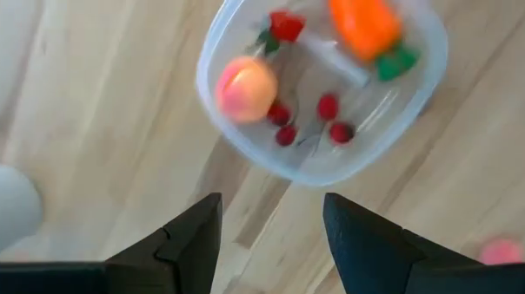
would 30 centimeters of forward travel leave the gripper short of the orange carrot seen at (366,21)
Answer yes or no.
no
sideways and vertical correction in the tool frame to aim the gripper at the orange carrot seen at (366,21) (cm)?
right 7, then up 8
